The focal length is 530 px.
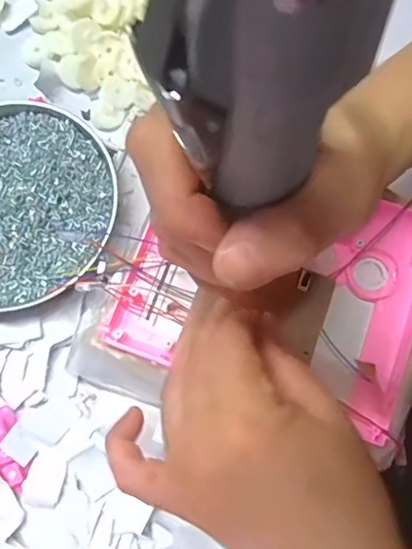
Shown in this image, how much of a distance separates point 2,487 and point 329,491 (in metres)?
0.20

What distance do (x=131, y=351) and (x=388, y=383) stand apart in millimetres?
150

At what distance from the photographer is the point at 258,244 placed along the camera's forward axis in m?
0.16

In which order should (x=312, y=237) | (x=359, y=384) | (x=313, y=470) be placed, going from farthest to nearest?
(x=359, y=384)
(x=313, y=470)
(x=312, y=237)

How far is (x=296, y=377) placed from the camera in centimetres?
23.9

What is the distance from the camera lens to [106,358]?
0.30 meters

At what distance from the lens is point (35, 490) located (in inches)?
12.17

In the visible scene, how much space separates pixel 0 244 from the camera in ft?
1.11

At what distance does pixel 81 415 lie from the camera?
1.060 feet

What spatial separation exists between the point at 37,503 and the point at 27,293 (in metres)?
0.12

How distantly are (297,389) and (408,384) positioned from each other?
0.341 feet

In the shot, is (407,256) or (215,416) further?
(407,256)

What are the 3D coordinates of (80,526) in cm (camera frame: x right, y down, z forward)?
(-7.2, 14.5, 30.8)

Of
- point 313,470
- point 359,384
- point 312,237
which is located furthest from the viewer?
point 359,384

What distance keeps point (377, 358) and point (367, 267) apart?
0.177ft

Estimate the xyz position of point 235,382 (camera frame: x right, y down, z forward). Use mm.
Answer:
(11, 42, 208)

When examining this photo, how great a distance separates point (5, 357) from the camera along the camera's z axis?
0.33 metres

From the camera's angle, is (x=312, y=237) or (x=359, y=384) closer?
(x=312, y=237)

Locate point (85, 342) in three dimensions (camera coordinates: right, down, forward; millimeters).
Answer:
(-70, 39, 307)

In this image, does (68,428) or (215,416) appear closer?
(215,416)

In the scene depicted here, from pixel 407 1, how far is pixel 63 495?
1.664 feet

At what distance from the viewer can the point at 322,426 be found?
0.22 m

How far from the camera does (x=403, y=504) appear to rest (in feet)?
1.30
